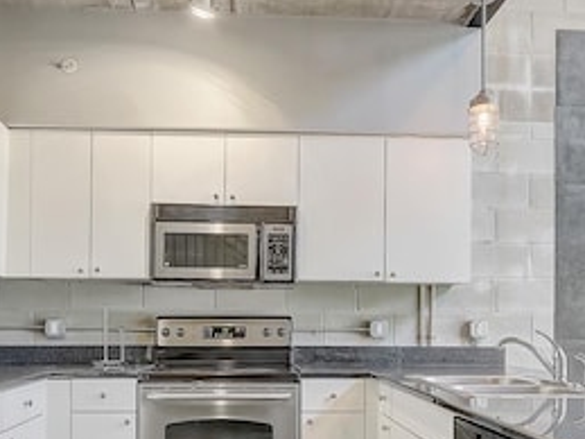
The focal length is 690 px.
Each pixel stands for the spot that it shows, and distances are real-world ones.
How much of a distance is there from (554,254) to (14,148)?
302 centimetres

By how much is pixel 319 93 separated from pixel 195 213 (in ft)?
3.00

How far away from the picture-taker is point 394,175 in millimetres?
3748

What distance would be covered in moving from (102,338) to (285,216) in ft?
4.04

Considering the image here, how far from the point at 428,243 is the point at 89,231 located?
1.78 metres

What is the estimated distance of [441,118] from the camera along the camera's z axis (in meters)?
3.81

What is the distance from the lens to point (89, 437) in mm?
3229

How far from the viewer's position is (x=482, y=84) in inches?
149

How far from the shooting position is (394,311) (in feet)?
13.0

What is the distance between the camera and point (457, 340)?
3.92m

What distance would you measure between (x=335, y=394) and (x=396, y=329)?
709 mm

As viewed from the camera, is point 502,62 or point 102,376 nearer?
point 102,376

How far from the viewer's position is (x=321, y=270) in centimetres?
366

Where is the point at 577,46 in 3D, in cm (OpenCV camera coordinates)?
(163, -97, 420)

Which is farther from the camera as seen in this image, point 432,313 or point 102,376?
point 432,313

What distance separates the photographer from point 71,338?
149 inches

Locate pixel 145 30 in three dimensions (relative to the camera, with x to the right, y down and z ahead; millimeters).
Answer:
(-773, -965, 3799)

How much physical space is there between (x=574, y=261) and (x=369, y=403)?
1548mm

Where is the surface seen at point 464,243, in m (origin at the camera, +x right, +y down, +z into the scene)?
(0.91, 0.14, 3.74)

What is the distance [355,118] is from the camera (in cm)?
377
